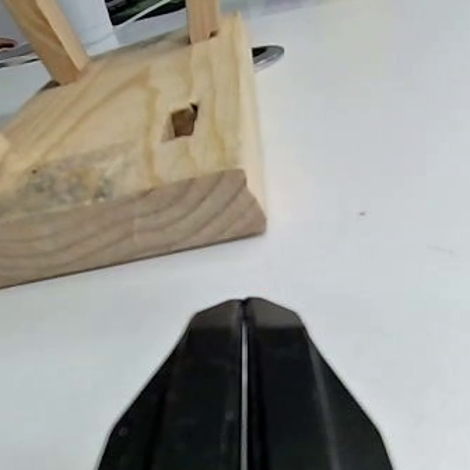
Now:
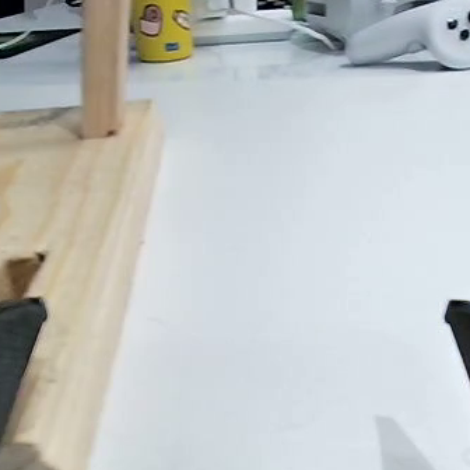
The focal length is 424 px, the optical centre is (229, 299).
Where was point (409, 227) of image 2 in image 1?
out of view
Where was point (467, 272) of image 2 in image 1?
out of view
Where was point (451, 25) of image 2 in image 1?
out of view
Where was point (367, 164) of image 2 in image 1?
out of view
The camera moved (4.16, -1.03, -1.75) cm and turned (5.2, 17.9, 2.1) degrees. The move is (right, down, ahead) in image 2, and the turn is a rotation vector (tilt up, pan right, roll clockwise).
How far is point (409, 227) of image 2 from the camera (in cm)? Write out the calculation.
Same point in image 1: out of view, so can't triangulate
Depth by eye ≈ 18.4 cm
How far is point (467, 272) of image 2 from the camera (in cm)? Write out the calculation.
Same point in image 1: out of view, so can't triangulate
Depth by eye ≈ 15.8 cm
